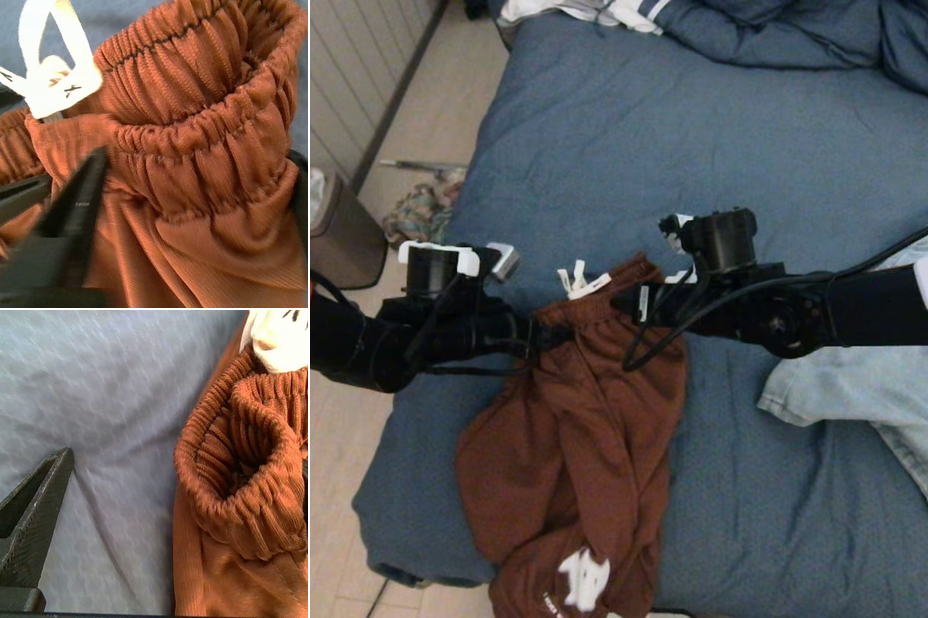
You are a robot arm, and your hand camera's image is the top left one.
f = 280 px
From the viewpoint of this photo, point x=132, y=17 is 152 mm away.
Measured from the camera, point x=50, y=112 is 128 mm away.
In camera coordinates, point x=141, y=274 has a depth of 121 mm.
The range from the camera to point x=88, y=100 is 124 mm.
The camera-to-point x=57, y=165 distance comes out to 136 mm.
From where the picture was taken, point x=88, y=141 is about 124 mm away.
